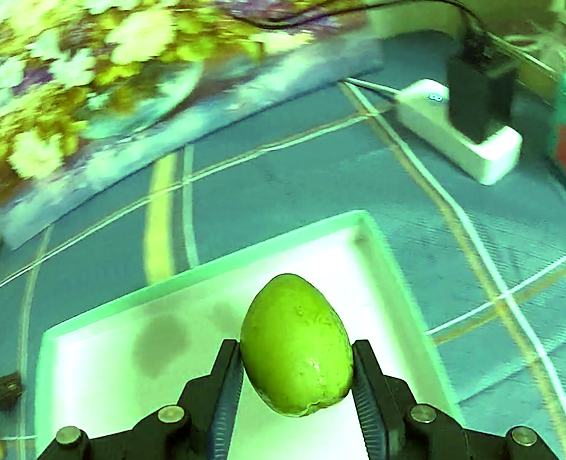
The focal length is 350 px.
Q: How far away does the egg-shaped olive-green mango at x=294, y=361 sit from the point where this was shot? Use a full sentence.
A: The range from the camera to the egg-shaped olive-green mango at x=294, y=361 is 9.9 cm.
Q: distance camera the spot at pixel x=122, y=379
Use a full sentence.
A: The spot at pixel x=122, y=379 sits 23.5 cm from the camera.
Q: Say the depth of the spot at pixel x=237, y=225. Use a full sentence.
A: Along the camera's viewing axis, the spot at pixel x=237, y=225 is 28.7 cm out.
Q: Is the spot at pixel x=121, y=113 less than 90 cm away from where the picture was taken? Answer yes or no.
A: yes
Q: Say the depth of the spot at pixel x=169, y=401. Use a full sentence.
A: The camera is separated from the spot at pixel x=169, y=401 by 21.4 cm.
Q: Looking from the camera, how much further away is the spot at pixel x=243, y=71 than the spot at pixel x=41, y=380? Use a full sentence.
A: Taking the spot at pixel x=41, y=380 as the reference, the spot at pixel x=243, y=71 is farther away by 13.6 cm.
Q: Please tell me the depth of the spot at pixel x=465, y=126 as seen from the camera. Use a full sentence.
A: The spot at pixel x=465, y=126 is at a depth of 23.5 cm.
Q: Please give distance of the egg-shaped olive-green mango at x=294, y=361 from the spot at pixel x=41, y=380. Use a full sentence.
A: The spot at pixel x=41, y=380 lies at a distance from the egg-shaped olive-green mango at x=294, y=361 of about 26.3 cm.
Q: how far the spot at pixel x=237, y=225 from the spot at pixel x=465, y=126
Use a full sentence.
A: The spot at pixel x=237, y=225 and the spot at pixel x=465, y=126 are 20.2 cm apart.
